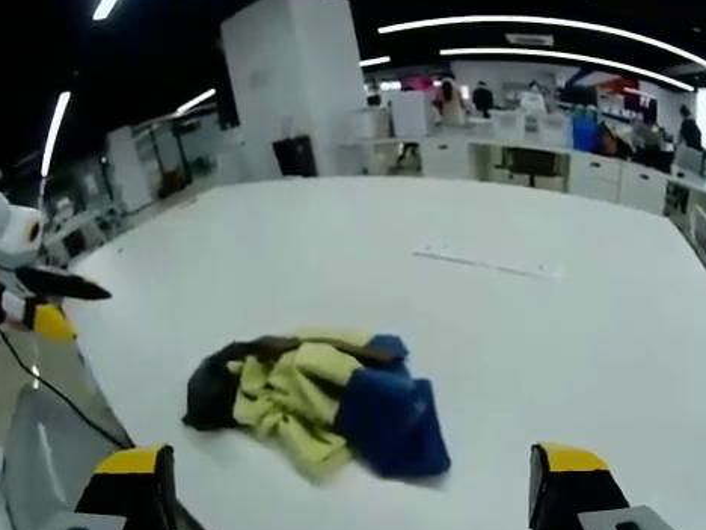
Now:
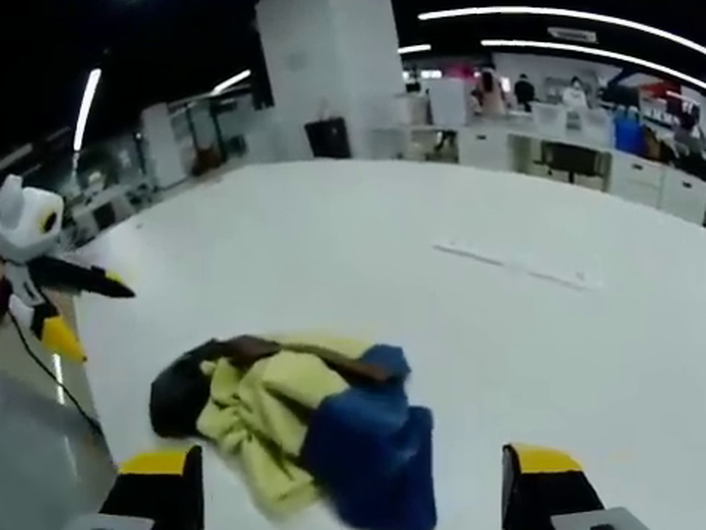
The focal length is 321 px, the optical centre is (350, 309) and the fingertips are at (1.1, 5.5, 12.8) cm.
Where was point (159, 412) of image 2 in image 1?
[199, 408]
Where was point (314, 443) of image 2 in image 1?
[346, 412]
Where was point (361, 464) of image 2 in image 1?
[385, 424]
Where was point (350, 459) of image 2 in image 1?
[378, 418]
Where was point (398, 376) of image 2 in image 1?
[399, 357]
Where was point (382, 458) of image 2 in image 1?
[400, 418]
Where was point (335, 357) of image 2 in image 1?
[347, 345]
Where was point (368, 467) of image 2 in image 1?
[391, 426]
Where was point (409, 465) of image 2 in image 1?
[421, 421]
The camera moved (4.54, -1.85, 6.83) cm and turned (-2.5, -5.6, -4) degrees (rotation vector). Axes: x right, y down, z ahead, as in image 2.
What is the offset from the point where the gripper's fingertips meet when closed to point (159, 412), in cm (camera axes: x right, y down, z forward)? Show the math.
Match in image 1: (199, 408)
Lens distortion: too large to triangulate
Depth by eye ≈ 26.6 cm
Right of the camera ≈ -19.0 cm
Down from the camera ≈ 10.3 cm
Offset = (right, down, depth) − fingertips = (-19.0, 10.3, 26.6) − (1.1, 5.5, 12.8) = (-20.1, 4.8, 13.8) cm
If I closed now, would that point be between the fingertips? no
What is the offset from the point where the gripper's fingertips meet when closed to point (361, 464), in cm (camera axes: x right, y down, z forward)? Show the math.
Match in image 1: (385, 424)
Lens distortion: too large to triangulate
Depth by eye ≈ 20.3 cm
Right of the camera ≈ 0.8 cm
Down from the camera ≈ 10.7 cm
Offset = (right, down, depth) − fingertips = (0.8, 10.7, 20.3) − (1.1, 5.5, 12.8) = (-0.3, 5.2, 7.5) cm
If I closed now, would that point be between the fingertips? no
